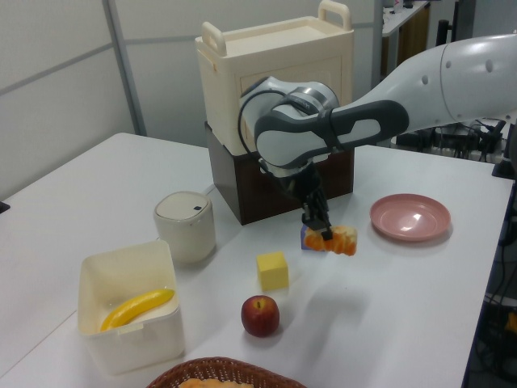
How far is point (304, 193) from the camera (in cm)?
95.6
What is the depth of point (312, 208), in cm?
96.6
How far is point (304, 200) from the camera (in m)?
0.962
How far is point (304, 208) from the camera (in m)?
0.969
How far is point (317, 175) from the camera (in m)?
0.965
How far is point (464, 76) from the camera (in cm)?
63.4
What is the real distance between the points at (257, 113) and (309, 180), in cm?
16.9
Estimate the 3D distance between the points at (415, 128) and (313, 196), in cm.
32.0
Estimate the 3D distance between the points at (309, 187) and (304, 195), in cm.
1.7
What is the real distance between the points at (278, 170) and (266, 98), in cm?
14.2
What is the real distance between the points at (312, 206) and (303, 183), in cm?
5.1
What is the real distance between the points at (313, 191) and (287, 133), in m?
0.218
